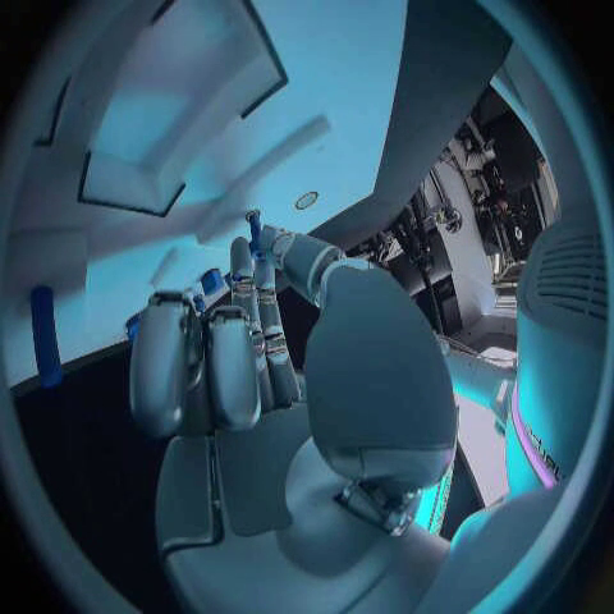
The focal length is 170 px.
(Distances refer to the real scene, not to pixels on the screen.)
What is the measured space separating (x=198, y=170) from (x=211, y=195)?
0.02 metres

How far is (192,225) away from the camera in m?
0.10

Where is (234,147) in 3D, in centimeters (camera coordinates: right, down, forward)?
(-3.4, -6.3, 6.8)

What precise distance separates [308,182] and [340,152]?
3.2 centimetres

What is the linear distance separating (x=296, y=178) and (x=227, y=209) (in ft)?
0.17

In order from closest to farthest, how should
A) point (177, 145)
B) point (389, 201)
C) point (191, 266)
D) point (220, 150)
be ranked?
point (177, 145)
point (220, 150)
point (191, 266)
point (389, 201)

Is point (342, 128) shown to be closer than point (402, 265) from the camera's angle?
Yes

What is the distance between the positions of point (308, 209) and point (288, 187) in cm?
5.6

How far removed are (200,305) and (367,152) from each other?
0.23 m

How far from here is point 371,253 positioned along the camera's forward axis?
142.5 cm

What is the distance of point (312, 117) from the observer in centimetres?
7.3

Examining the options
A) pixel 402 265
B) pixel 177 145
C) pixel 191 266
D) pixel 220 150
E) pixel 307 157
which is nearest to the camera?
pixel 177 145

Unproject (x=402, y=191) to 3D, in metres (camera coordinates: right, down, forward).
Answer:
(0.189, -0.174, 0.267)

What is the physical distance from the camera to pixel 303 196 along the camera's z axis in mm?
140

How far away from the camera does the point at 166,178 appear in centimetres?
4.6

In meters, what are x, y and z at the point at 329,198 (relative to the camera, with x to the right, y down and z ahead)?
(0.030, -0.094, 0.174)

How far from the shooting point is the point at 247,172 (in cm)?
8.7

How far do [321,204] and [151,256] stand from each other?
16.8 centimetres

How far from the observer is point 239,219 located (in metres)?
0.12

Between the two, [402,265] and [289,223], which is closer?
[289,223]

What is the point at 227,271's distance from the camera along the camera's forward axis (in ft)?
0.65

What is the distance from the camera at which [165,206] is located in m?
0.06

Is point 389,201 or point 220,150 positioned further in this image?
point 389,201
